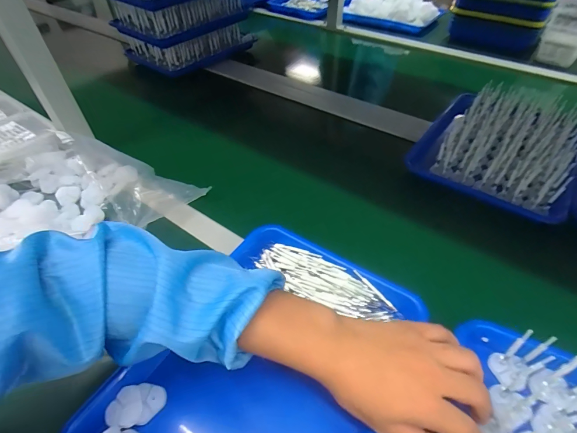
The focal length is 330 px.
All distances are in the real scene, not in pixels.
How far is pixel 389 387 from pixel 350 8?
1.250m

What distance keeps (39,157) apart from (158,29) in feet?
1.292

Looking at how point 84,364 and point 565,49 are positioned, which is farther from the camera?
point 565,49

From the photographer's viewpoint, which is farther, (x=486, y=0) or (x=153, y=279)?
(x=486, y=0)

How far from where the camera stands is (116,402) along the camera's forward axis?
0.324m

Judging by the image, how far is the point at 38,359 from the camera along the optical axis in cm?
23.3

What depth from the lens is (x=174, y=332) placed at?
253 millimetres

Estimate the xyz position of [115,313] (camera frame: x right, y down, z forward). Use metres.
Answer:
(-0.138, 0.078, 0.264)

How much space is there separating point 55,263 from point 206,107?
2.624 feet

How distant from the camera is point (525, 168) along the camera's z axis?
533 millimetres

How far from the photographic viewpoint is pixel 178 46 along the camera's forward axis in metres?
0.780

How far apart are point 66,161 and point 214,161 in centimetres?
31.6

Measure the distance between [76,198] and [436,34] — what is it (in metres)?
1.196

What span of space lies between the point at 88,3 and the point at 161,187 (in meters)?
1.186

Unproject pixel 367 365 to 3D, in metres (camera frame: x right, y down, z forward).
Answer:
(0.067, 0.126, 0.278)

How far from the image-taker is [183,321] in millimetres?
259

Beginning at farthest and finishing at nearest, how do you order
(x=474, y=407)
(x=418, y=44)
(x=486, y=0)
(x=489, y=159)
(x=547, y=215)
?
(x=418, y=44) → (x=486, y=0) → (x=489, y=159) → (x=547, y=215) → (x=474, y=407)

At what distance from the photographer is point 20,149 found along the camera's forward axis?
1.798 ft

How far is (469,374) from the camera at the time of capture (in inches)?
11.24

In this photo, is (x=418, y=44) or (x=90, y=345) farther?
(x=418, y=44)

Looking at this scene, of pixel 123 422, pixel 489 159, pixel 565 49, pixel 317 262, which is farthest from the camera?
pixel 565 49

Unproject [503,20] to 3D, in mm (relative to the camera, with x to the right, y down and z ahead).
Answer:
(648, -589, 992)

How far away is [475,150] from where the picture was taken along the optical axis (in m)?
0.550
